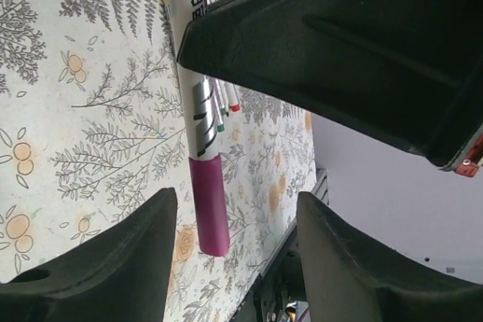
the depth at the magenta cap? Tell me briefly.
13.1 centimeters or so.
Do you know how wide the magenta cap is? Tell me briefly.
Something like 1.0 centimeters.
